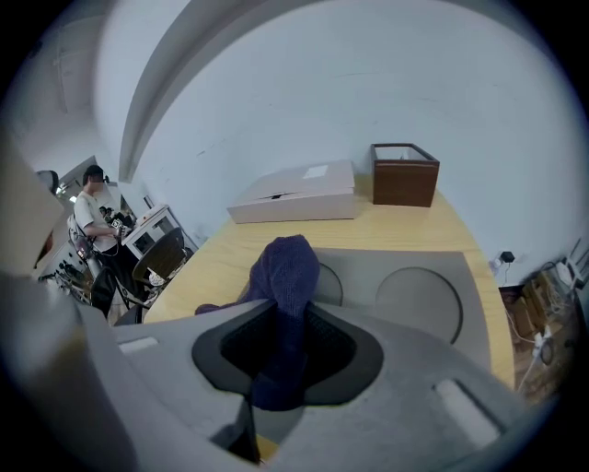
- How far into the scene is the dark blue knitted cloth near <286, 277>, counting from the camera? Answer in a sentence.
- From the viewpoint of this photo, the dark blue knitted cloth near <286, 277> is 4.1 in away.
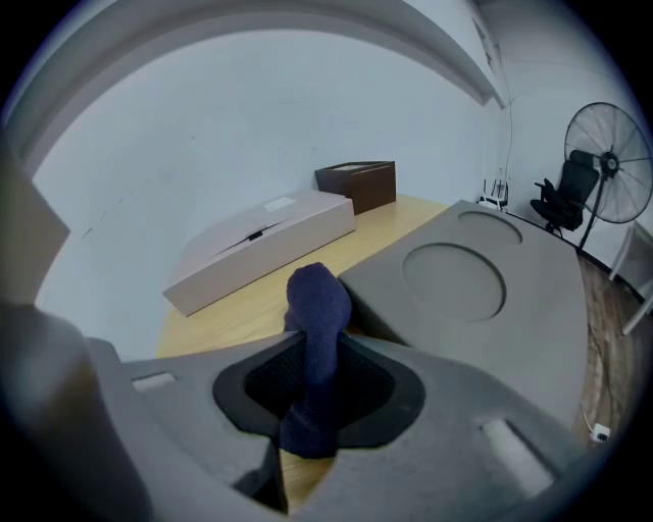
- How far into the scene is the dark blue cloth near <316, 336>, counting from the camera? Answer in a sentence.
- From the viewpoint of this photo, the dark blue cloth near <316, 336> is 3.8 in away.
